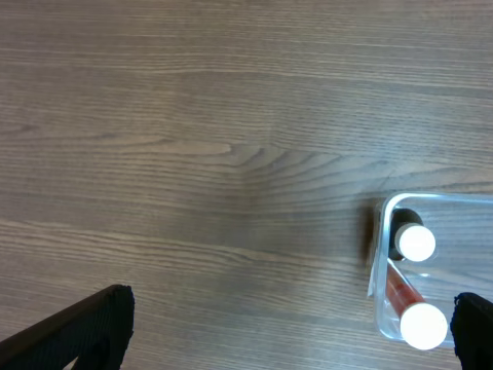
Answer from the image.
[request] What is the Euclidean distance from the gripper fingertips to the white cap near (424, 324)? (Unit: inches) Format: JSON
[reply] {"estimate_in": 7.7}
